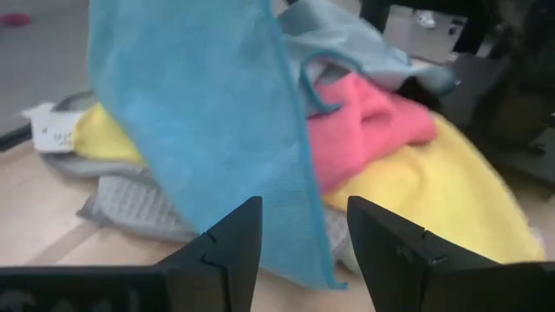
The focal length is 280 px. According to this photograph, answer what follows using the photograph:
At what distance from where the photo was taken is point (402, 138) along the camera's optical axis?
20.6 centimetres

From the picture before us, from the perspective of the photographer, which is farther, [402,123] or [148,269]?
[402,123]

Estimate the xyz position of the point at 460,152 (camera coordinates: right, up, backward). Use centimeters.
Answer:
(14.4, 0.4, -22.0)

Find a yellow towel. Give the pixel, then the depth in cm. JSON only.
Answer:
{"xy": [416, 199], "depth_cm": 19.0}

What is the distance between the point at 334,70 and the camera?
211 millimetres

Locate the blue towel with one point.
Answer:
(208,130)

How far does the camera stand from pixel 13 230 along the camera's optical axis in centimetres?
19.4

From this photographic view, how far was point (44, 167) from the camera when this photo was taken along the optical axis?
0.237 meters

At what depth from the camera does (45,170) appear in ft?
0.772

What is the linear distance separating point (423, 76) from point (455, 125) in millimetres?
53

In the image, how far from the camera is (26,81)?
1847 mm

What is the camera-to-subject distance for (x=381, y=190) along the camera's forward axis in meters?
0.190

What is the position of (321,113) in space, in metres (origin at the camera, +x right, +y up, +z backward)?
(0.028, 0.029, -0.183)

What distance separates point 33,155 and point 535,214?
421 mm

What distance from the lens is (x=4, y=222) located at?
0.652 feet

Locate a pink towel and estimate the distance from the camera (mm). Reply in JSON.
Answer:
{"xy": [364, 130], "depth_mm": 189}

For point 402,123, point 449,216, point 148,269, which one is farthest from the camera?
point 402,123

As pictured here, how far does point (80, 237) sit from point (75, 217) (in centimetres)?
2.1

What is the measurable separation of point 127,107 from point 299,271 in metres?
0.177

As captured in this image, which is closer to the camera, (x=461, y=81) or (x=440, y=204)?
(x=440, y=204)
